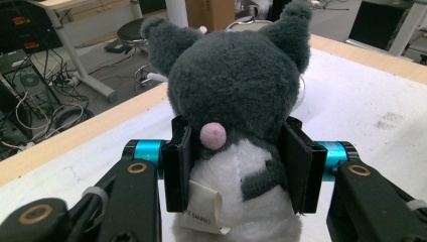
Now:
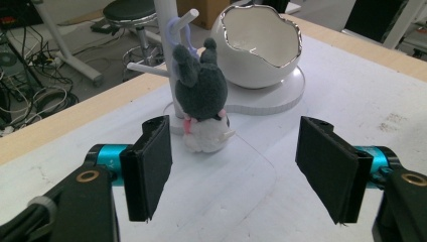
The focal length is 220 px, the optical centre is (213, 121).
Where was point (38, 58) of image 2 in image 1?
[57, 79]
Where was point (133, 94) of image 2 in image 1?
[149, 103]
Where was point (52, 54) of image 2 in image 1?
[70, 74]
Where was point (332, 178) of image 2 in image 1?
on the gripper
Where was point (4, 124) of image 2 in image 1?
[26, 140]
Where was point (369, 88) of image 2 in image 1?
[366, 90]
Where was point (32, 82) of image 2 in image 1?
[52, 100]
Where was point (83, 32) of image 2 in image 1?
[97, 53]
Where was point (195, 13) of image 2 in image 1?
[204, 30]
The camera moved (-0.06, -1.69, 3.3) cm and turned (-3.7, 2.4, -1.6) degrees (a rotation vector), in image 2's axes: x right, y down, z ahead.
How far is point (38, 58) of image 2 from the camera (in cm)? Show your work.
Same point in image 1: (57, 79)
Lens distortion: small
Without the rotation = (57, 79) rotated by (3.7, -2.4, 1.6) degrees = (42, 58)
Disparity in x = 42 - 38 = 4 px, too small to triangulate
Depth ≈ 148.4 cm
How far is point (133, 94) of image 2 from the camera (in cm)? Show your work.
Same point in image 1: (149, 103)
Lens distortion: small
Without the rotation = (149, 103) rotated by (3.7, -2.4, 1.6) degrees = (139, 86)
Disparity in y = 86 - 94 = -8 px, too small to triangulate
Depth ≈ 37.5 cm
